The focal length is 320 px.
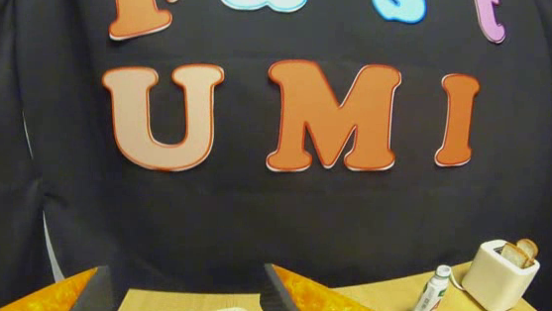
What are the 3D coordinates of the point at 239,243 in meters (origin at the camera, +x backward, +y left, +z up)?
(-0.856, 0.093, -0.279)

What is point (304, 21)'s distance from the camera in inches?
30.48

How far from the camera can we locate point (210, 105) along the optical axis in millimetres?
790

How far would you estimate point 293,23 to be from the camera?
773mm

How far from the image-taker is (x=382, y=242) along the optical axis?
35.15 inches

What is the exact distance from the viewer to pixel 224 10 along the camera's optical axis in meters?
0.752

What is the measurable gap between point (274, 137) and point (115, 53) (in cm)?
50.6

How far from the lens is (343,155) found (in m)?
0.841

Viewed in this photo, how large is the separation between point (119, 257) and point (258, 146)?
60.9 centimetres

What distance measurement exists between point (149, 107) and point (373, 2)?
0.715 meters

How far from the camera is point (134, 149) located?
794 mm

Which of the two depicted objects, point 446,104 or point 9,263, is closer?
point 9,263

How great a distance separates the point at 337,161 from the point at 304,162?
90 mm

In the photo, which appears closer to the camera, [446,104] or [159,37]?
[159,37]

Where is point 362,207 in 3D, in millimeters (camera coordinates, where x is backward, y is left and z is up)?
(-868, -250, -163)

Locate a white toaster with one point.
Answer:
(499, 274)

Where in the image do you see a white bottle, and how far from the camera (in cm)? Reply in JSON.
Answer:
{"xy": [428, 296], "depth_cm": 62.4}

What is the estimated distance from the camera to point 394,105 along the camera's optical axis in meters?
0.828
